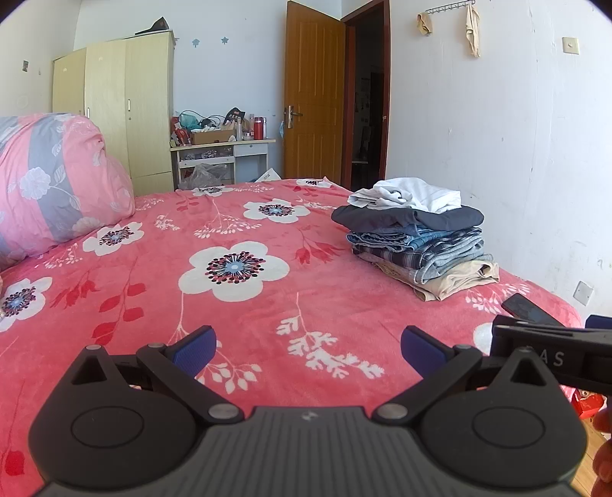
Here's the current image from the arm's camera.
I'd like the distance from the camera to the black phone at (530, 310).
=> about 0.44 m
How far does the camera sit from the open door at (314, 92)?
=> about 2.23 m
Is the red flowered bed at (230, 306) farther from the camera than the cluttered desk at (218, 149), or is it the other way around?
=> the cluttered desk
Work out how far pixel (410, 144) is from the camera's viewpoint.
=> about 1.79 m
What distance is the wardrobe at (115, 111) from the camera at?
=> about 1.57 m
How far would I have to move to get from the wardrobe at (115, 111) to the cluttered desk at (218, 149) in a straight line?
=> about 0.93 m
